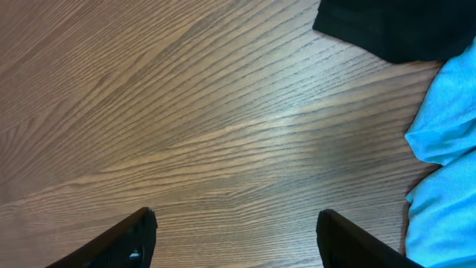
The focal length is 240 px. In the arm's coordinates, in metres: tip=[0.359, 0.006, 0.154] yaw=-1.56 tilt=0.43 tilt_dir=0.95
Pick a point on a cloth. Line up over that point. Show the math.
Cloth: pixel (409, 30)
Going straight down, the gripper lands at: (292, 140)
Offset right in the picture ≈ 0.085 m
Offset up in the picture ≈ 0.096 m
Picture right, in the arm's axes = (cos(yaw), sin(yaw)) = (cos(-1.56), sin(-1.56)) = (0.011, -1.000)
Picture up, in the arm's axes = (-sin(yaw), cos(yaw)) = (1.000, 0.011)
Move = offset right · picture right + offset up · picture up = 0.085 · (0.011, -1.000) + 0.096 · (1.000, 0.011) = (0.097, -0.084) m
Target = tip + move = (0.359, 0.006) + (0.097, -0.084) = (0.456, -0.078) m
Length of the move = √(0.097² + (-0.084)²) = 0.128 m
Lined up already (within 0.02 m)? 0.128 ≥ 0.02, so no
